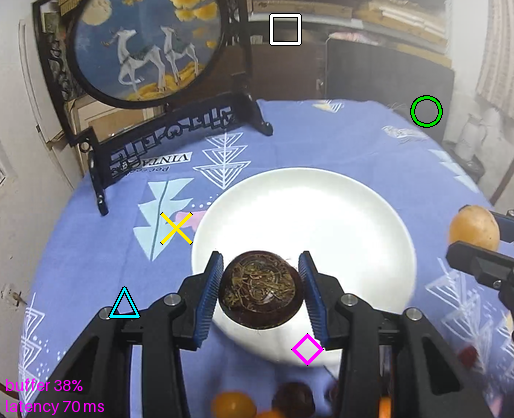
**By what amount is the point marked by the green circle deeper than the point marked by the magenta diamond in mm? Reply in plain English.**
The point marked by the green circle sits deeper in the scene than the point marked by the magenta diamond, by 832 millimetres.

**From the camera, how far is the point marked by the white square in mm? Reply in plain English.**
Looking through the camera, the point marked by the white square is about 892 millimetres away.

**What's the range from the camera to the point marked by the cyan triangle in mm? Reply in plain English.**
The picture puts the point marked by the cyan triangle at a depth of 222 millimetres.

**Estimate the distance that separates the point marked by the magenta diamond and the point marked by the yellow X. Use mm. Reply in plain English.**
The point marked by the magenta diamond and the point marked by the yellow X sit about 227 millimetres from each other.

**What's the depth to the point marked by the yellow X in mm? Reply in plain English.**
From the viewpoint of this photo, the point marked by the yellow X is 301 millimetres away.

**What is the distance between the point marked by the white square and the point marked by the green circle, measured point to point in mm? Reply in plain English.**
The point marked by the white square and the point marked by the green circle are 985 millimetres apart.

